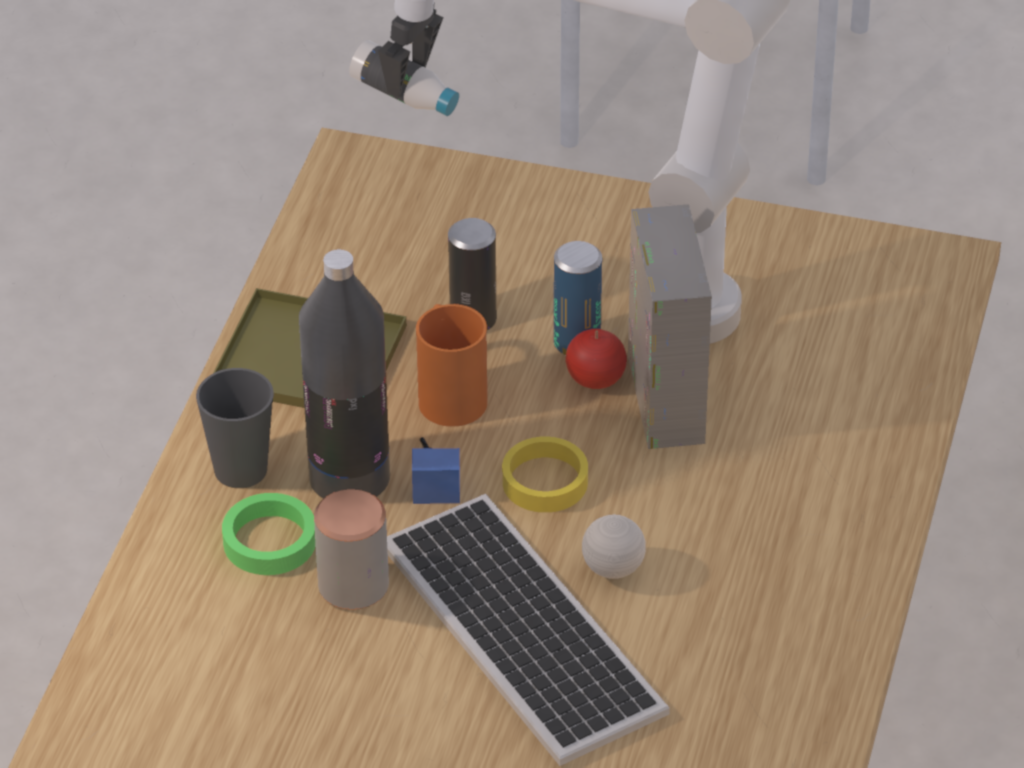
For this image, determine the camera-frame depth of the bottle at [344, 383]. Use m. 3.67
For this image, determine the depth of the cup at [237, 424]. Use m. 3.74
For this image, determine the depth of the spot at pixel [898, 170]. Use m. 5.33
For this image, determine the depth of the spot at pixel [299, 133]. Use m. 5.40
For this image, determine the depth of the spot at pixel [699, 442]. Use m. 3.86
